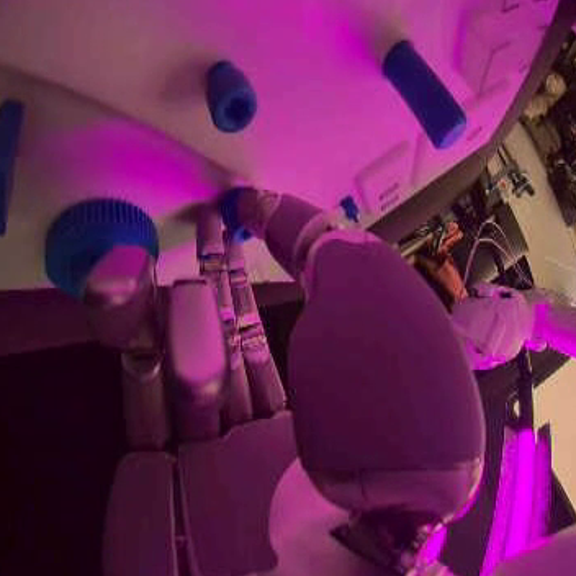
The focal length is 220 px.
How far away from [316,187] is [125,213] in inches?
4.95

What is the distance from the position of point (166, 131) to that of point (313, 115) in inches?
2.60

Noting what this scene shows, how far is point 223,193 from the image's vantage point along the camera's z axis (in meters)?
0.120

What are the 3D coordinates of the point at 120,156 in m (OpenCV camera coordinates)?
(-0.065, -0.041, 0.066)

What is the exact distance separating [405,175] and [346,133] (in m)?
0.129

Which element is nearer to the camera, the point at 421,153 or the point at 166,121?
the point at 166,121

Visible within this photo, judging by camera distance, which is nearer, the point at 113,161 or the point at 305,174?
the point at 113,161

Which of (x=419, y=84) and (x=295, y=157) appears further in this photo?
(x=295, y=157)

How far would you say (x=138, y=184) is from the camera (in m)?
0.082

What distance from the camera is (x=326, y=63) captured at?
0.069 meters

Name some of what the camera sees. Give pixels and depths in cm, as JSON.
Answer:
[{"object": "ribbed blue round knob", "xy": [99, 238], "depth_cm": 7.4}]

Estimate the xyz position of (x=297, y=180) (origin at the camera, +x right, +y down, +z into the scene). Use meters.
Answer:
(0.006, -0.057, 0.140)

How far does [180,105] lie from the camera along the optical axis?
2.47 inches

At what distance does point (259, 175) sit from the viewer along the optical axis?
12.1cm

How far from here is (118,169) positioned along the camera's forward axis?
70 millimetres

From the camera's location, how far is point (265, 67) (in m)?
0.063

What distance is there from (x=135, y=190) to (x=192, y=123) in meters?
0.038

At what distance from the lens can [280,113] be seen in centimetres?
8.6
